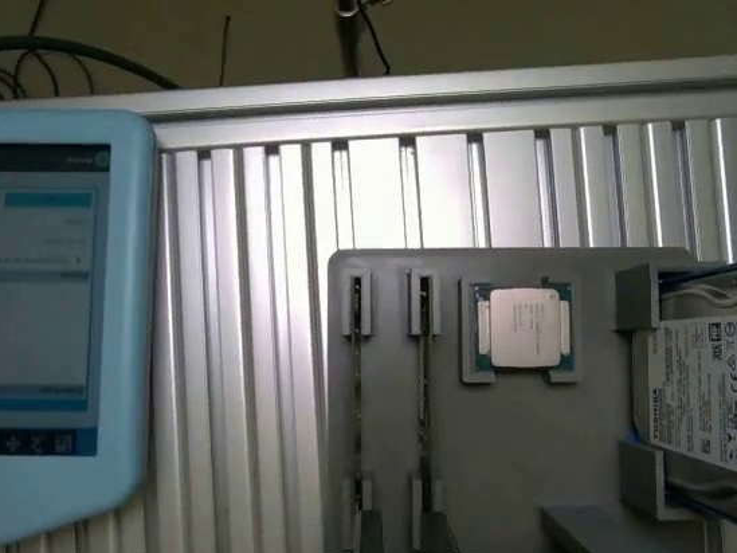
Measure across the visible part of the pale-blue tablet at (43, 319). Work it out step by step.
True size ≈ 21.6 cm
Endpoints: (43, 110), (43, 530)
Size in pixels = 530 − 110 = 420 px
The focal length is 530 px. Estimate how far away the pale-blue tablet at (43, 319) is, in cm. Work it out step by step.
Depth = focal length × true size / size in pixels = 530 × 21.6 / 420 = 27.3 cm
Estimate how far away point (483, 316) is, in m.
0.283
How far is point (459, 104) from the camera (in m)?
0.312
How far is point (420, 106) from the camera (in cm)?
31.2
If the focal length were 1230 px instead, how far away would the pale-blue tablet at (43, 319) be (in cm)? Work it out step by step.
Depth = focal length × true size / size in pixels = 1230 × 21.6 / 420 = 63.3 cm
